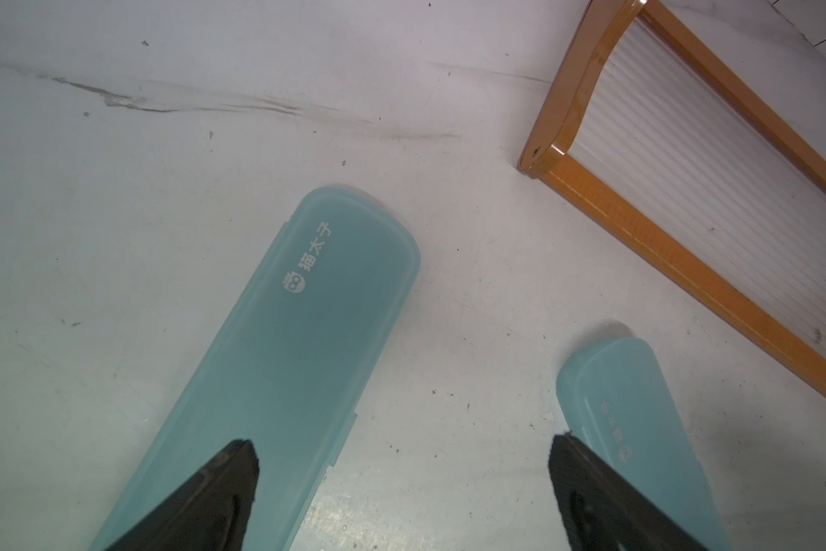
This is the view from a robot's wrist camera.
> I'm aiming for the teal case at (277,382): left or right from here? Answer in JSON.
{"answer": "left"}
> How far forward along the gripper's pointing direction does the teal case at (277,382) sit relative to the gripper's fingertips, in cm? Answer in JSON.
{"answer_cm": 4.7}
